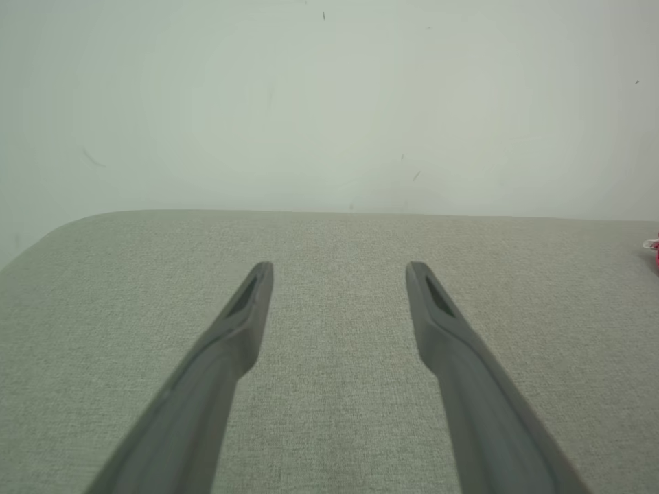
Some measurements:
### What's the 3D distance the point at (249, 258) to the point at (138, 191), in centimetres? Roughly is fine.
38cm

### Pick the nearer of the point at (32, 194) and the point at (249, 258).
the point at (249, 258)

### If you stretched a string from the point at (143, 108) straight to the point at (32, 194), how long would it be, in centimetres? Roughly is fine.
27cm

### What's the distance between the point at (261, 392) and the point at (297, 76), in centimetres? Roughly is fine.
47cm

